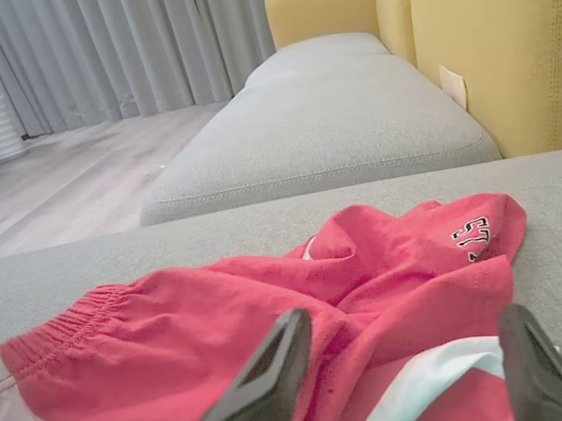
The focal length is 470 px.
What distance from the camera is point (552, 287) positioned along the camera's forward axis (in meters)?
0.24

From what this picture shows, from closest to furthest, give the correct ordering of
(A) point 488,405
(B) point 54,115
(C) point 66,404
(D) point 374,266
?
(A) point 488,405 < (C) point 66,404 < (D) point 374,266 < (B) point 54,115

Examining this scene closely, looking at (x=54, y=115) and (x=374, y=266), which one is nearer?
(x=374, y=266)

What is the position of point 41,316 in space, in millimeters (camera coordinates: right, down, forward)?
(-161, 75, 356)

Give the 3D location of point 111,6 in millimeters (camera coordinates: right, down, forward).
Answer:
(-1134, -1404, 3835)

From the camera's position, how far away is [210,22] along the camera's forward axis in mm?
3814

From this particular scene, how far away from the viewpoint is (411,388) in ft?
0.56

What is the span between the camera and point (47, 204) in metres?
2.24

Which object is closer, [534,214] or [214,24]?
[534,214]

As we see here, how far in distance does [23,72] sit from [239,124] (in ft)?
12.05

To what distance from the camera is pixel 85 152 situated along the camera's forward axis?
10.392ft

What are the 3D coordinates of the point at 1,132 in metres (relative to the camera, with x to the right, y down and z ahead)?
(-1.687, -0.457, 3.430)

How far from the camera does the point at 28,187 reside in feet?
8.62

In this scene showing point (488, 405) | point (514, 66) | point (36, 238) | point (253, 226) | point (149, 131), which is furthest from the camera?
point (149, 131)

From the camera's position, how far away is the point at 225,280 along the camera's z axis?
0.23 metres

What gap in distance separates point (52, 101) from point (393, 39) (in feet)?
10.21

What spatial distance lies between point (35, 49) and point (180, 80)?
39.58 inches

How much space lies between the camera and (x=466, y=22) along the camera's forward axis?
0.86 m

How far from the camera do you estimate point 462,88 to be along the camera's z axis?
925mm

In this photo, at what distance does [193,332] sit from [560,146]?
1.835 ft

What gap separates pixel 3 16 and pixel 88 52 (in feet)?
1.87

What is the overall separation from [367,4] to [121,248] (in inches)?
104.81

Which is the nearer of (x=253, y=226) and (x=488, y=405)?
(x=488, y=405)
